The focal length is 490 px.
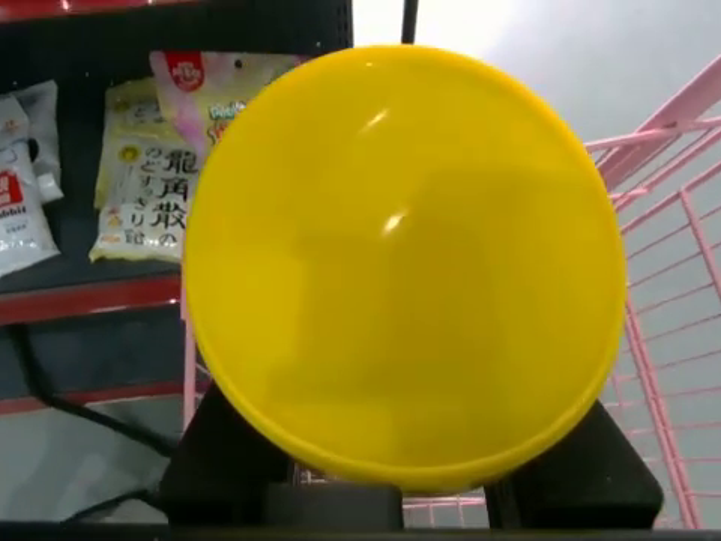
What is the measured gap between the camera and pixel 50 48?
605mm

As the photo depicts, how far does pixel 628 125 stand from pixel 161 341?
126.3 centimetres

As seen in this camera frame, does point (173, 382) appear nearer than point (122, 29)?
No

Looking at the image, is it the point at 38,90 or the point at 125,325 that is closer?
the point at 38,90

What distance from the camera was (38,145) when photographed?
60.5cm

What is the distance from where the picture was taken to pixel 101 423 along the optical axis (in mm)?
972

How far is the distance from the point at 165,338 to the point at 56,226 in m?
0.40

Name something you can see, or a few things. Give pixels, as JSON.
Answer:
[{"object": "yellow lid", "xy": [403, 263]}]

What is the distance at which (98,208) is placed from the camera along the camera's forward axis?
0.60m

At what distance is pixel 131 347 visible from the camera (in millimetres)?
945

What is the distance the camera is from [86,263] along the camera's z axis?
0.58m

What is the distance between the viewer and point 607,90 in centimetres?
134.4

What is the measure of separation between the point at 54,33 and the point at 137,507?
689 mm

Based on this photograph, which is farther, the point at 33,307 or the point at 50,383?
the point at 50,383

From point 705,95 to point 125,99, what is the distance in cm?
62.9

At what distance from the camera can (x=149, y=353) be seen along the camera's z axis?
942 mm

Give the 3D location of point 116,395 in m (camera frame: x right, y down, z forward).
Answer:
(-0.480, 0.248, 0.955)

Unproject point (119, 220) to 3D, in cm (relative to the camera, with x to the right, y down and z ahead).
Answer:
(-28.3, -5.9, 57.2)
